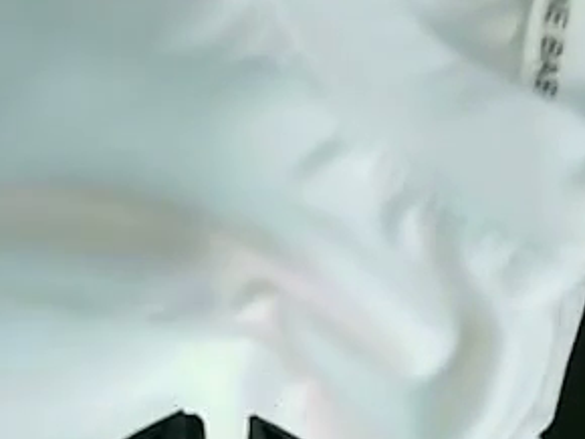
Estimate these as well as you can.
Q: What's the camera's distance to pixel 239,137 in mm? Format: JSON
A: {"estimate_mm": 167}
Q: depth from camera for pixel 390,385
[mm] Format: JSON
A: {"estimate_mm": 173}
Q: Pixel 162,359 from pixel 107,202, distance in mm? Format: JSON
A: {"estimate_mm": 29}
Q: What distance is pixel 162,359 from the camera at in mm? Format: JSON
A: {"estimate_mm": 160}
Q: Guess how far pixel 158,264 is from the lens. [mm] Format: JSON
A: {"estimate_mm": 161}
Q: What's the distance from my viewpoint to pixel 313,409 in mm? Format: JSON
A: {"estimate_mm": 165}
